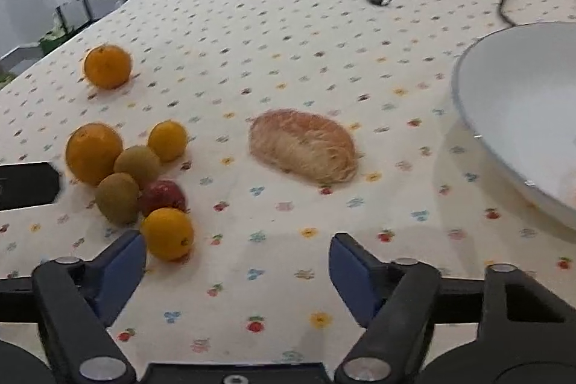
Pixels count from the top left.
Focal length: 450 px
Two claims: the red fruit at column 163, row 196 is to the left of the peeled pomelo segment, or the red fruit at column 163, row 196 is to the right of the peeled pomelo segment, from the camera's view. Which direction appears in the true claim: right or left? left
Suppose the picture is spun 180°: on which side of the red fruit at column 163, row 196 does the peeled pomelo segment land, left or right? left
Splitting the image down the middle and listing items per half, on which half's list, left or right, does the white bowl at column 555, row 78 appear? right
